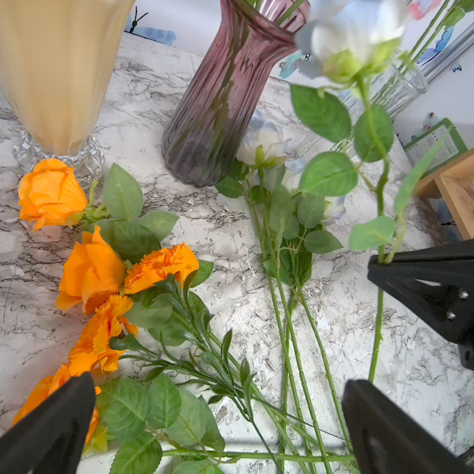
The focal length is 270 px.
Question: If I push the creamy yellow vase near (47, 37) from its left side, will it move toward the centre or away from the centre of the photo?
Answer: toward the centre

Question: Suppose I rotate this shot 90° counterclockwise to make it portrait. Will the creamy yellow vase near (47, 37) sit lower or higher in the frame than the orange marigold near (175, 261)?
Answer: lower

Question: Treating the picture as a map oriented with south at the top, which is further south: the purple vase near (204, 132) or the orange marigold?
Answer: the purple vase

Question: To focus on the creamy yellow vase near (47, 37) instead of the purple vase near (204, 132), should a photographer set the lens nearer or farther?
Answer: nearer

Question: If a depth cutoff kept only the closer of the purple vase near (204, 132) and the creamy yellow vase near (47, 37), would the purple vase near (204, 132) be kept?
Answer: no

